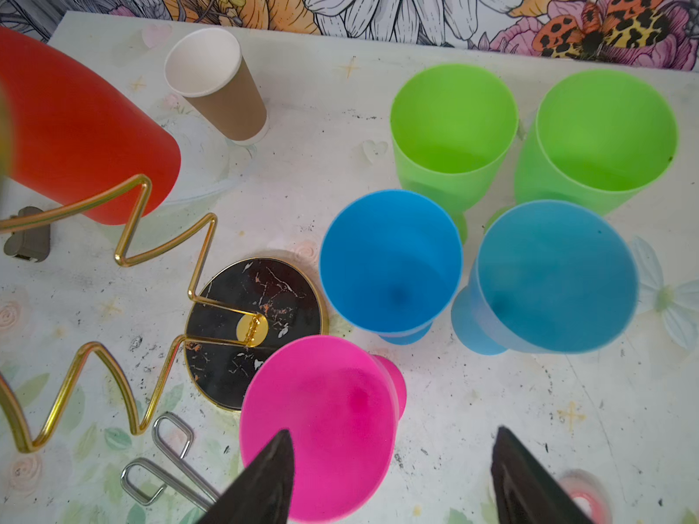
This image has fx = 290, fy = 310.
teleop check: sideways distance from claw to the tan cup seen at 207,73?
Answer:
left 8.2 in
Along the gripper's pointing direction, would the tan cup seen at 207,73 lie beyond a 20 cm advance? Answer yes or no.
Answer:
yes
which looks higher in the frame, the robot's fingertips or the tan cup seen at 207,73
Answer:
the tan cup seen at 207,73
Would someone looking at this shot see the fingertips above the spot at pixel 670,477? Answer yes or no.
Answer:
yes
